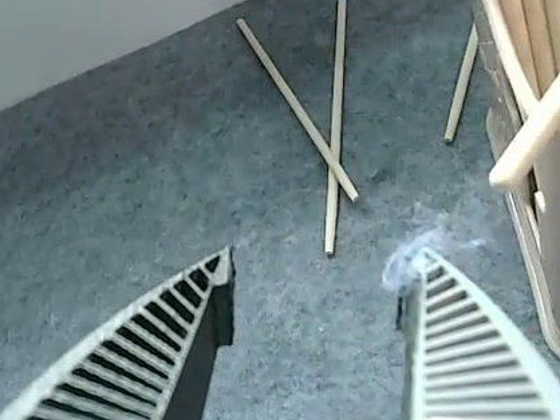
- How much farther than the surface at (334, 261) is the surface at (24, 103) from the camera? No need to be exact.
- ~7 in.
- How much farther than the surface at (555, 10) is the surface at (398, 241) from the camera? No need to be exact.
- ~6 in.
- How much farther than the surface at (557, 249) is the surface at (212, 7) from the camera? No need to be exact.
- ~10 in.
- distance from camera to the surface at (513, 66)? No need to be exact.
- ~6 in.
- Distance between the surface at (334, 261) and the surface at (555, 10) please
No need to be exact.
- ~7 in.
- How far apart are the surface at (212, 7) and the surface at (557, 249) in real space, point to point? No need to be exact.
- ~13 in.
